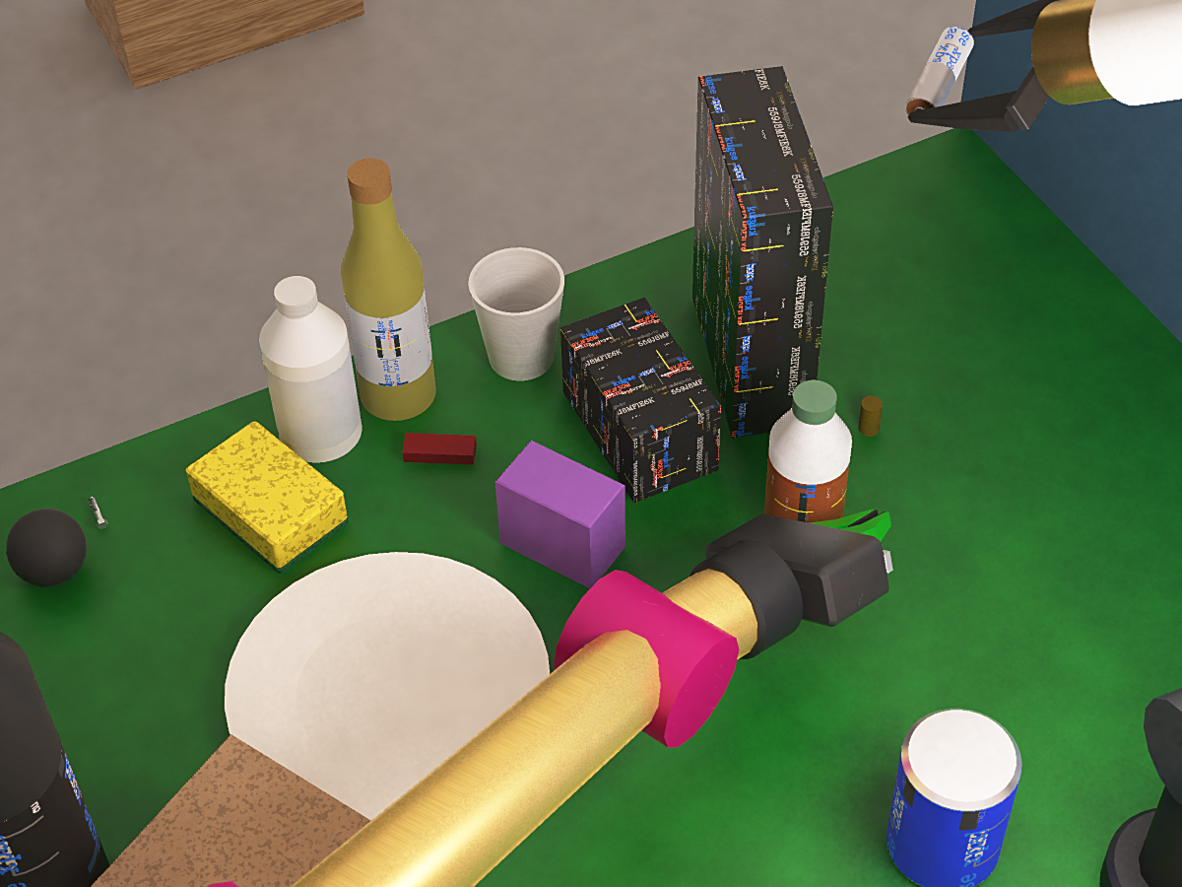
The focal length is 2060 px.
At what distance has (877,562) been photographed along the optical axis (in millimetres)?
1344

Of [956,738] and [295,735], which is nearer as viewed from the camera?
[956,738]

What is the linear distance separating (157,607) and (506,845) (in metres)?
0.483

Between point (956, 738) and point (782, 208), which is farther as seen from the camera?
point (782, 208)

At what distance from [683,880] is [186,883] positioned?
0.319 meters

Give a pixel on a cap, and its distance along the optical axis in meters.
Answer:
(870, 416), 1.567 meters

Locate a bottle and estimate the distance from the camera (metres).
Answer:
(309, 374), 1.503 metres

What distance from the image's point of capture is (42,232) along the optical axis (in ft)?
8.805

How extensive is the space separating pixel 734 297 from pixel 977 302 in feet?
0.931

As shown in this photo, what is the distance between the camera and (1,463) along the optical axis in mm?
2426

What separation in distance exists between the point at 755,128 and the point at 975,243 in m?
0.328

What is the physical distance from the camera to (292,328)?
148.9cm

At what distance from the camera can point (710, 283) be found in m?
1.583

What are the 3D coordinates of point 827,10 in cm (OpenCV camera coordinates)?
(34.0, -62.2, 295.4)

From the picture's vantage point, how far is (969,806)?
1.249 m

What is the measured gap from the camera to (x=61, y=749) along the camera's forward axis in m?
1.233

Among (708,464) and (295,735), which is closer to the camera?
(295,735)

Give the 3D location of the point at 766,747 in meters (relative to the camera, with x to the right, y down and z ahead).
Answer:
(0.120, 0.208, 1.405)

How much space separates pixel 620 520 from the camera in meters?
1.486
